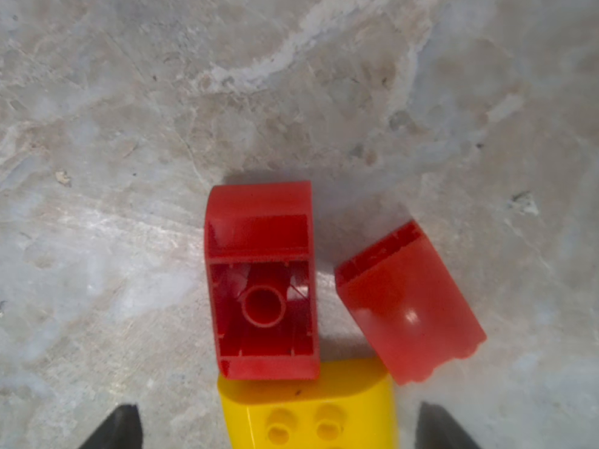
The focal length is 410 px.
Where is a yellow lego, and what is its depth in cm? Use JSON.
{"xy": [311, 431], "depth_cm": 13.3}
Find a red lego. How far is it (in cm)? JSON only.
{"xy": [258, 219], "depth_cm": 11.8}
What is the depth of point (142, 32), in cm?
12.7
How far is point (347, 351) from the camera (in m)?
0.15
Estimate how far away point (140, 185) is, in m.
0.14
